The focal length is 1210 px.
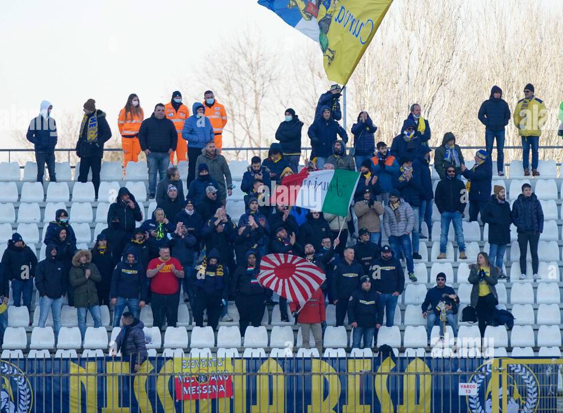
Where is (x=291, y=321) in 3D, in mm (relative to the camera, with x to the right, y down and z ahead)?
(169, 1950, 20458)

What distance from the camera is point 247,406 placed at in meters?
17.7

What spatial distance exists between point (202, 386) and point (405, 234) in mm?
5405

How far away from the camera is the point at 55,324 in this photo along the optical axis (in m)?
20.4

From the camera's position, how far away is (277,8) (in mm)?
22620

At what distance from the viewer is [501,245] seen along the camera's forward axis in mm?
21217

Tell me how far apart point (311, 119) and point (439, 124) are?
29.3 ft

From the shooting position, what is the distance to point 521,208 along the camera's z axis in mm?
21084

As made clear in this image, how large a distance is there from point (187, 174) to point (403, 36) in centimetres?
2181

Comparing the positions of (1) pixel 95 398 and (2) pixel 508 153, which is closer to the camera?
(1) pixel 95 398

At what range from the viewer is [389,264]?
19946 millimetres

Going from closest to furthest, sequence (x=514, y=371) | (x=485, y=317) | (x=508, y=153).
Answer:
(x=514, y=371)
(x=485, y=317)
(x=508, y=153)

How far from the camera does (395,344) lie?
65.0ft

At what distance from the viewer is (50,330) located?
2009 cm

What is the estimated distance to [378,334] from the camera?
19.9m

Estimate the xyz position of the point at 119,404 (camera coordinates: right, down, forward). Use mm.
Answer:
(-2401, 2944, 17928)

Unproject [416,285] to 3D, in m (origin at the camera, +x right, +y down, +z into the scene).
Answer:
(2.35, 1.38, 20.95)

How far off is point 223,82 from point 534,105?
3193 cm

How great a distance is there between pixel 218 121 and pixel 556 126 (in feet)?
85.3

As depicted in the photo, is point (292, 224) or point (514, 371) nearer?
point (514, 371)

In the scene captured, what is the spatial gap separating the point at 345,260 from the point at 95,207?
5.45 m

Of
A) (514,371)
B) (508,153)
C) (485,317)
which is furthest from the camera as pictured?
(508,153)
